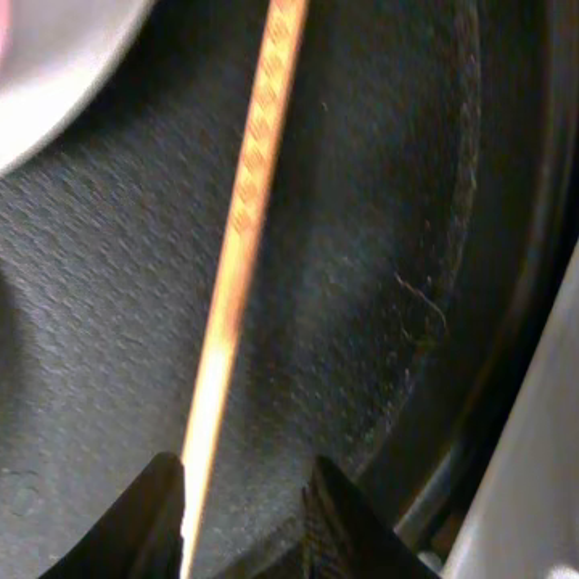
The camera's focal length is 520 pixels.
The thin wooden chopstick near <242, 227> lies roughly 60 mm from the fingertips.
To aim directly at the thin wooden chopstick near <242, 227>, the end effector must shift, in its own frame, up.
